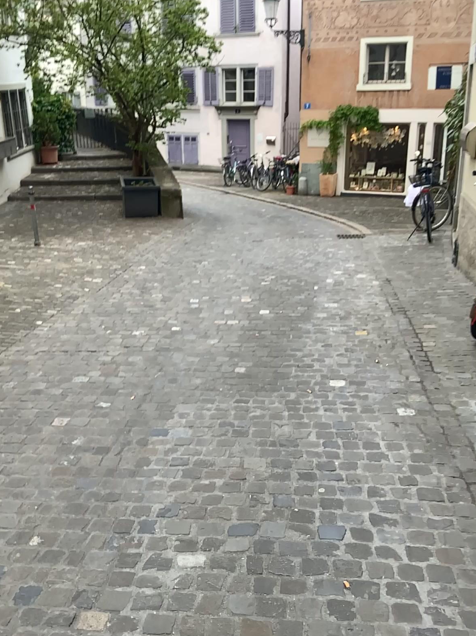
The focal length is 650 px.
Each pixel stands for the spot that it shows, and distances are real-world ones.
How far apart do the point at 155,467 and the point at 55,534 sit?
23.4 inches

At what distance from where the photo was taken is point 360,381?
3881mm

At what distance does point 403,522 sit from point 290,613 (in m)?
0.66

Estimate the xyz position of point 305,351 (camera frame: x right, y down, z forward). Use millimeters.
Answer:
(463, 229, 4481)

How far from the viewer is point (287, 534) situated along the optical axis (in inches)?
96.3

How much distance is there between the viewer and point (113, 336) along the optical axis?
4.87 metres

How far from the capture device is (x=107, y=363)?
428cm

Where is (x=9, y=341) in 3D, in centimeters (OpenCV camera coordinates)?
(-168, 18, 472)

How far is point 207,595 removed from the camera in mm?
2139

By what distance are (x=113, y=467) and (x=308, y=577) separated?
44.0 inches

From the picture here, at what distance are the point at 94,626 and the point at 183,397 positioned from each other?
69.4 inches

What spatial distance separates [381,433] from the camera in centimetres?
322

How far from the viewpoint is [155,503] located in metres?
2.67

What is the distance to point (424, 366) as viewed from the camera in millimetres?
4097

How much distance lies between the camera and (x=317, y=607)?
6.81 ft

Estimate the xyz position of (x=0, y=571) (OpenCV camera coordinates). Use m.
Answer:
(-0.83, 0.89, 2.28)

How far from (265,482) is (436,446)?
86 centimetres
